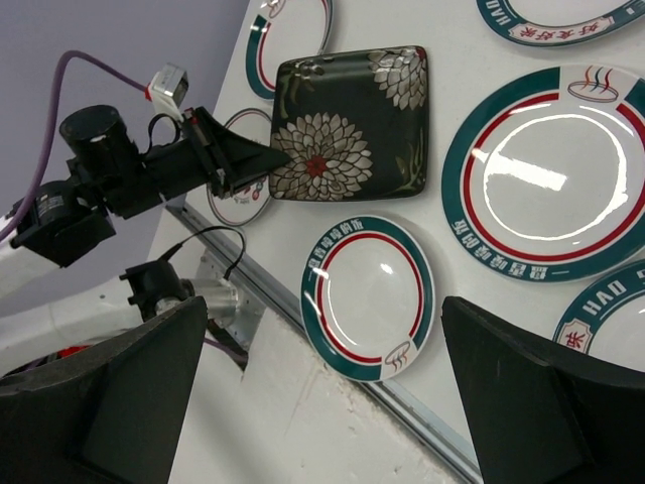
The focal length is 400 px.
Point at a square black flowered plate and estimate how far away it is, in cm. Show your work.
Location: (350, 123)
Endpoints: (349, 52), (349, 200)
Apparent span = 200 − 52 = 148 px
Physical span ≈ 18.5 cm
Distance = focal length × physical span ÷ apparent span = 400 × 18.5 ÷ 148 = 50.0 cm
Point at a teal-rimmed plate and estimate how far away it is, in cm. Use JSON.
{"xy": [527, 22], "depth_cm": 38.5}
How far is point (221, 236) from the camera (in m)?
0.714
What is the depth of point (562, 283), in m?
0.354
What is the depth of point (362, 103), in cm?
47.9
